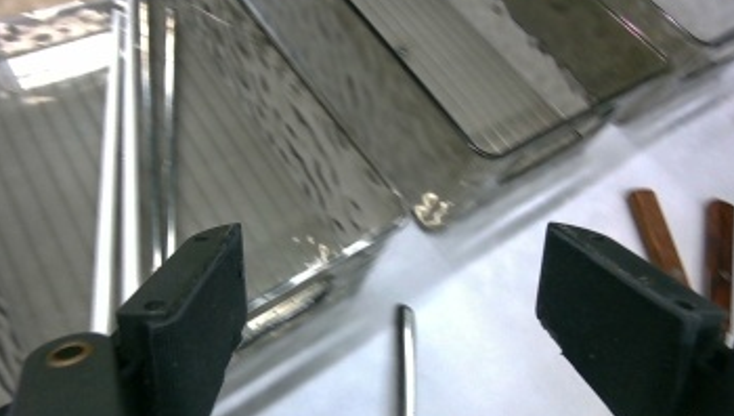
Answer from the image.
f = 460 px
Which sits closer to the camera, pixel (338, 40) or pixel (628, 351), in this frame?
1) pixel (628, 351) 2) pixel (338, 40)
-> 1
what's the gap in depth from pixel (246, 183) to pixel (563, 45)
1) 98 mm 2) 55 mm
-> 2
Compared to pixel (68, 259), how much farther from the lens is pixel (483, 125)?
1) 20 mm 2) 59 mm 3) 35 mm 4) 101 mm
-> 4
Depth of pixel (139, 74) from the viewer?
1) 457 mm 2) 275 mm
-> 2
